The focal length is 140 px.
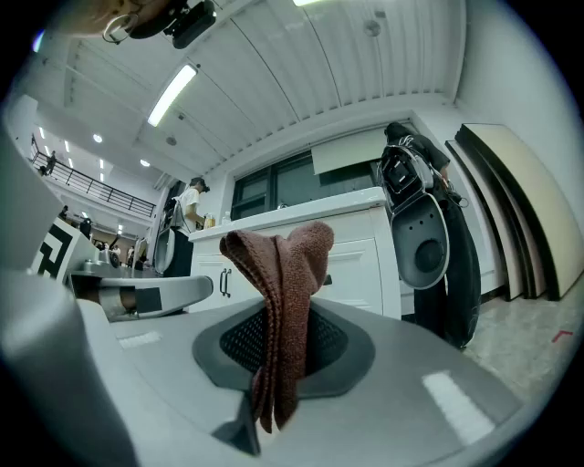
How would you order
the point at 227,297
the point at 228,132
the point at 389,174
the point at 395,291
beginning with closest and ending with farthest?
the point at 395,291 → the point at 227,297 → the point at 389,174 → the point at 228,132

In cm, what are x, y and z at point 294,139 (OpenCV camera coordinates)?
(4.2, -150.0, 205.9)

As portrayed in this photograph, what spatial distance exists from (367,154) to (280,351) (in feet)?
7.282

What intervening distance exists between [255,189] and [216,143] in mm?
1270

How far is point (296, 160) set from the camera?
2.362 meters

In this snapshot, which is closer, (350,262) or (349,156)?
(350,262)

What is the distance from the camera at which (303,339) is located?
73mm

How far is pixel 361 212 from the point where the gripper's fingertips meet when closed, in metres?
0.397

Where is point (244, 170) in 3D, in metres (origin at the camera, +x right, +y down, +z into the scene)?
(-1.013, -1.251, 2.711)

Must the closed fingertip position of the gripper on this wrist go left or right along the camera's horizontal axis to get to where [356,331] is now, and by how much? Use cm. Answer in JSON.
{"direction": "right", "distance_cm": 3.8}

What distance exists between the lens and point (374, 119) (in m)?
1.534

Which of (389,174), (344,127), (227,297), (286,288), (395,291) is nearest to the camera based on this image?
(286,288)

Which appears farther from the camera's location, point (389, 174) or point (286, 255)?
point (389, 174)

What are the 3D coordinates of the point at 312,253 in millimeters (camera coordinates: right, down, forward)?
(14, 16, 90)

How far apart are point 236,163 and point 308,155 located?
1.519 metres

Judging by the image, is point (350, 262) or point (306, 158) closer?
point (350, 262)

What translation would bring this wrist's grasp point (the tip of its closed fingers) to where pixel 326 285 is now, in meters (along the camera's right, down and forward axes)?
(0.116, 0.127, 0.302)

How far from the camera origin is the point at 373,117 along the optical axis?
4.962 ft

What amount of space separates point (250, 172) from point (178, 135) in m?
1.668

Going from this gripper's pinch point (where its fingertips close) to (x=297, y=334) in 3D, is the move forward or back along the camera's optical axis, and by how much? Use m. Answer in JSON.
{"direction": "back", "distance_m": 0.033}

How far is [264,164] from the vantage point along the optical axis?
2.576m

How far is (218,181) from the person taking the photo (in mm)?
2826

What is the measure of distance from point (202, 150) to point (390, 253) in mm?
3490

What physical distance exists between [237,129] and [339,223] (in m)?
2.665

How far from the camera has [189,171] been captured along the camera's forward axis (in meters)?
2.883

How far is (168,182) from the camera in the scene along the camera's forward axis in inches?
138.38

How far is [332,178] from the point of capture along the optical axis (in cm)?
197.1
